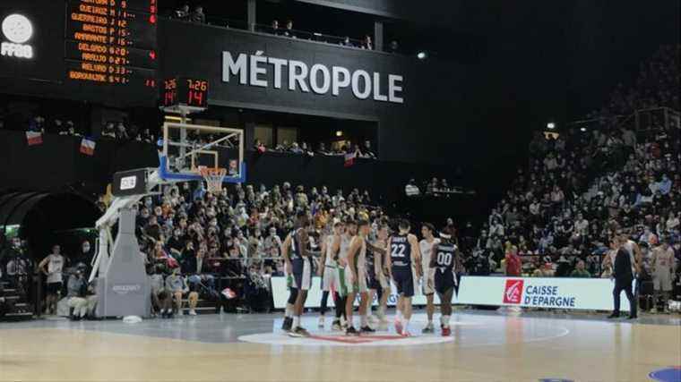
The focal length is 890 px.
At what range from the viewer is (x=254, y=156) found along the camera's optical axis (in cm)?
3231

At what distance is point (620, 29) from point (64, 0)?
85.3 ft

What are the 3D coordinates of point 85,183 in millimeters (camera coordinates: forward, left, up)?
(28234, 8076, 227)

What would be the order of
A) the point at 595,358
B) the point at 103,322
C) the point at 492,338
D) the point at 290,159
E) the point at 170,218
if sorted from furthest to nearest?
1. the point at 290,159
2. the point at 170,218
3. the point at 103,322
4. the point at 492,338
5. the point at 595,358

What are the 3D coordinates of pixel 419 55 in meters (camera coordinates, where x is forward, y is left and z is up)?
(40.97, -3.65, 6.22)

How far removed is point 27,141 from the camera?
27.1m

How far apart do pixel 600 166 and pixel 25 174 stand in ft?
68.3

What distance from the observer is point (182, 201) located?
88.4 feet

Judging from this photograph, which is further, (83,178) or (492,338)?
(83,178)

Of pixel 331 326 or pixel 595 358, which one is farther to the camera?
pixel 331 326

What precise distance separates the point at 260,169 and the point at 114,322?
1320 centimetres

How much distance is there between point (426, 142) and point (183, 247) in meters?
15.5

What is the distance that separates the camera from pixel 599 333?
17219 millimetres

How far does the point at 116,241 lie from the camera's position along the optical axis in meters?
20.6

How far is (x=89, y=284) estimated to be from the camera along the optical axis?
21531mm

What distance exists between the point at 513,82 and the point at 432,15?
17.5ft

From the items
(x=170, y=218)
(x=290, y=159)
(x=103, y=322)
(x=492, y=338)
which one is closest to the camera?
(x=492, y=338)

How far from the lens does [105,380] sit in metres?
9.51

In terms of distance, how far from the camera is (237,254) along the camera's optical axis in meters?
25.0

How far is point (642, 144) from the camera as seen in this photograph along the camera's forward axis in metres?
33.7

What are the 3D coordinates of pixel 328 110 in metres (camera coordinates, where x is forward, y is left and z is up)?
(34.75, 0.47, 3.14)

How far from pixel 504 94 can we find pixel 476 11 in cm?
391

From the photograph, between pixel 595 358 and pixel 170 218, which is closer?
pixel 595 358
